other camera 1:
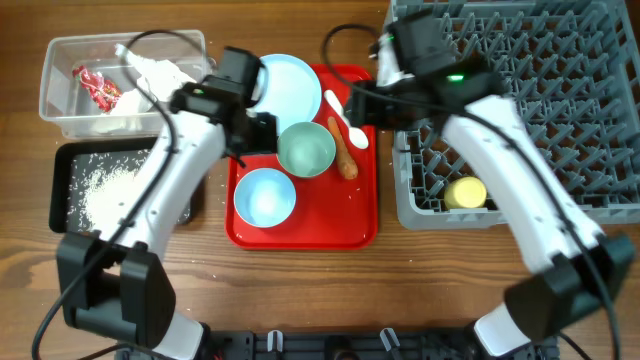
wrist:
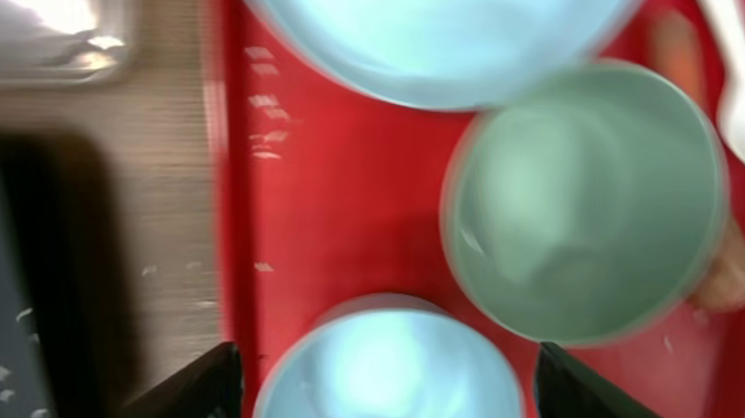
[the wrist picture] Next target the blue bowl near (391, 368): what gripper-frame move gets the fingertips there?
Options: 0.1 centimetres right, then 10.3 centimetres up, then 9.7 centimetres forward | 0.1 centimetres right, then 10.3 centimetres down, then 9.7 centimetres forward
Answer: 0.1 centimetres right, then 10.3 centimetres down, then 9.7 centimetres forward
